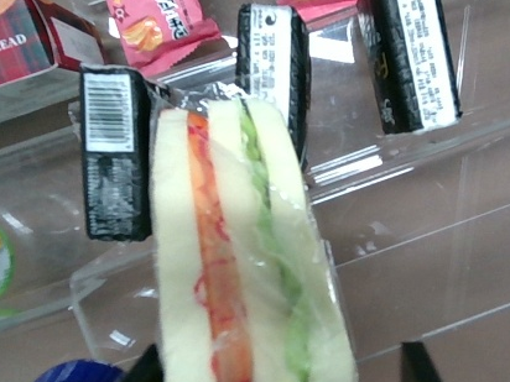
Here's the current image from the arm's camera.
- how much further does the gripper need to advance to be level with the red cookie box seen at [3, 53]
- 83 millimetres
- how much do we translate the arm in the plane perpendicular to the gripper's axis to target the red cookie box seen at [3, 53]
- left: 141 millimetres, up: 109 millimetres
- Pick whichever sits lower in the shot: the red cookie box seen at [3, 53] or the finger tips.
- the finger tips
